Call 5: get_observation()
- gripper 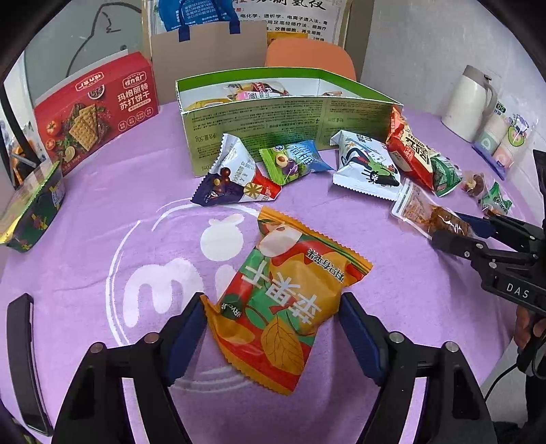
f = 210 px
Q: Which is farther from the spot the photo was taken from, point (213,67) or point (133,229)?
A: point (213,67)
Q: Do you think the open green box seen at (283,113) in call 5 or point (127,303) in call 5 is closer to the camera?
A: point (127,303) in call 5
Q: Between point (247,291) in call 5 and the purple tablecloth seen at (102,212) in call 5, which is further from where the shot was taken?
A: purple tablecloth seen at (102,212) in call 5
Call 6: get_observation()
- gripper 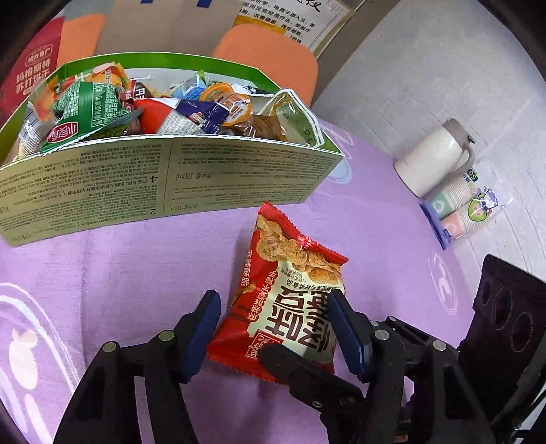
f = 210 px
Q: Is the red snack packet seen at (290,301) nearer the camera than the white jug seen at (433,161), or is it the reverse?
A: red snack packet
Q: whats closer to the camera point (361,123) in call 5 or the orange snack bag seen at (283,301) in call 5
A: orange snack bag seen at (283,301) in call 5
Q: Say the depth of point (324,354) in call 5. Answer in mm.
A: 106
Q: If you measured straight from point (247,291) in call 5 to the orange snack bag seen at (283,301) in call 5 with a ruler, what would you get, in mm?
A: 19
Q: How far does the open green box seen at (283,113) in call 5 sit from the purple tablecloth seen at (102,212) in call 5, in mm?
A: 203
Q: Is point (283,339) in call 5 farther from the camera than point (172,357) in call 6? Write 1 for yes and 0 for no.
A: 1
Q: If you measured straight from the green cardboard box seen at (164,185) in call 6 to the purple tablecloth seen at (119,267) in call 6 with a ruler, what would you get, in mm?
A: 57
